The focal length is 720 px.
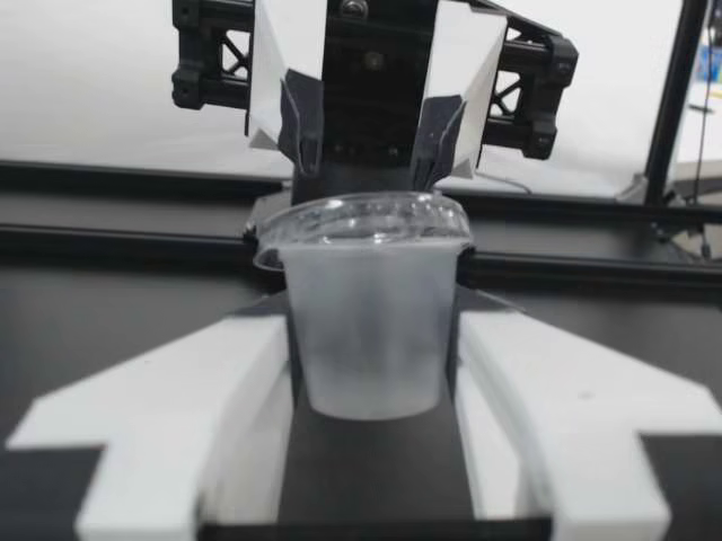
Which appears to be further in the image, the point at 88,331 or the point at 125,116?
the point at 125,116

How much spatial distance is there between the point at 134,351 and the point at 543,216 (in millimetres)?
443

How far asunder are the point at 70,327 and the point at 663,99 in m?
0.58

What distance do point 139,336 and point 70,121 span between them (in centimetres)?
45.8

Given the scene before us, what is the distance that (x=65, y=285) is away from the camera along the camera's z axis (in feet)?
1.75

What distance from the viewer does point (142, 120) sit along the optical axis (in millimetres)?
847

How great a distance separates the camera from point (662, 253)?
2.216 feet

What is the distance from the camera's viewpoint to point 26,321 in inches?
18.91

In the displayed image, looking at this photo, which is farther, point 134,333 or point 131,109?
point 131,109

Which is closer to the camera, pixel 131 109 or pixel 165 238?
pixel 165 238

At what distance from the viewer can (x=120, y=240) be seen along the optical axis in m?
0.58

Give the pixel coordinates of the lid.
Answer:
(364, 216)

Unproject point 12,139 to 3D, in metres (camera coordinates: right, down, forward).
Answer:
(-0.419, -0.145, 0.812)

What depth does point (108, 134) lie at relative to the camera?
2.760 feet

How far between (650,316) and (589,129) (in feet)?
1.19

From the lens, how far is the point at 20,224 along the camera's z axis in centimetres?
59.1

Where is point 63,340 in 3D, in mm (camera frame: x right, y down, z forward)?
(-205, 48, 461)

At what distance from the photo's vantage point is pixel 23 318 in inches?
19.09
